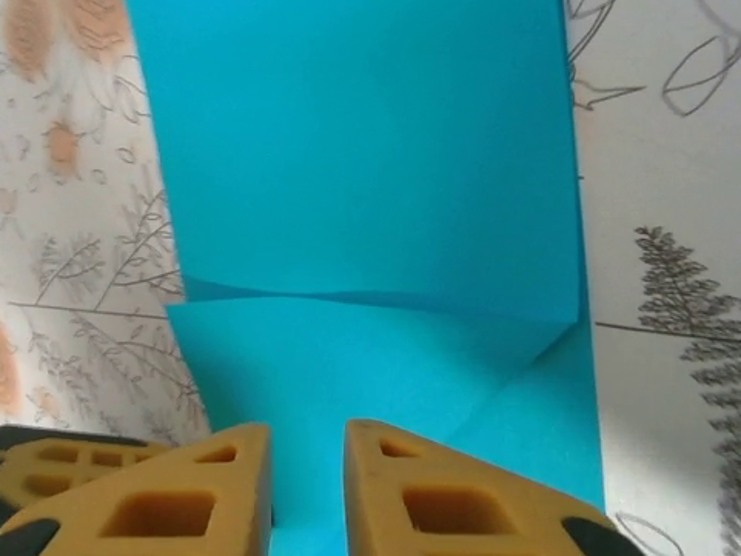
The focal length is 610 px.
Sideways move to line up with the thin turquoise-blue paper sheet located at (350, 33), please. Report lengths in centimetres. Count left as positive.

-0.8

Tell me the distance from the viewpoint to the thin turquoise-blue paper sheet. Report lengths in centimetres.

11.1

